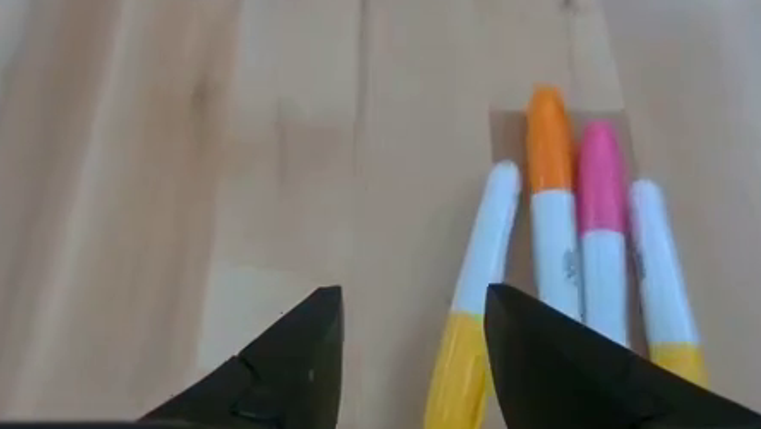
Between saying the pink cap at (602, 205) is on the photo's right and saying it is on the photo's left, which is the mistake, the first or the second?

The second.

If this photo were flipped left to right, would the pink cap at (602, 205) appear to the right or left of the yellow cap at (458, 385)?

Left.

